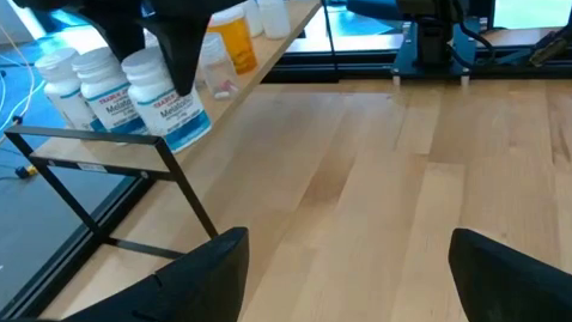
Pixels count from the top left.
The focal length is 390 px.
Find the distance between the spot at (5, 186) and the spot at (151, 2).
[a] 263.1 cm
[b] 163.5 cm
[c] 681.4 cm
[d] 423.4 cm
[a]
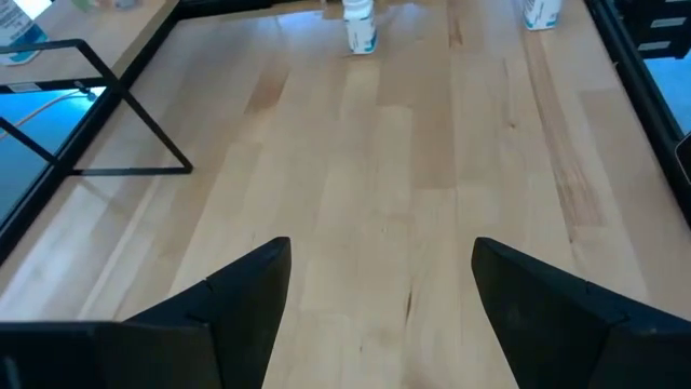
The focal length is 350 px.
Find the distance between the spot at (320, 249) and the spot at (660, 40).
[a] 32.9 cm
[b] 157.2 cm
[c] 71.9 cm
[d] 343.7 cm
[c]
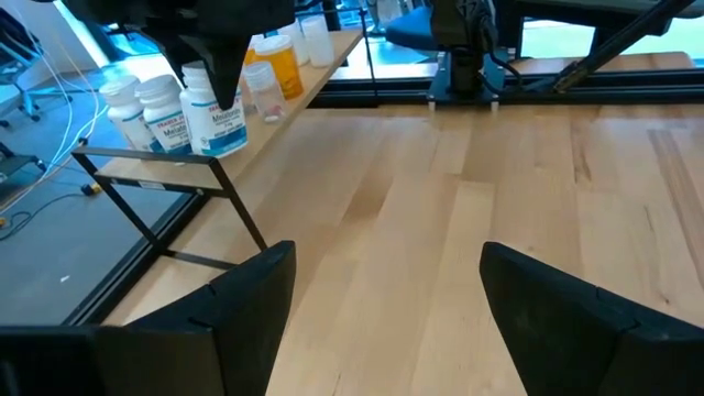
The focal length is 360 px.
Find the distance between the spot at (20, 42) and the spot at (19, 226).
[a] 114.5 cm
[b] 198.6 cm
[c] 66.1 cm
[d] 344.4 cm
[b]
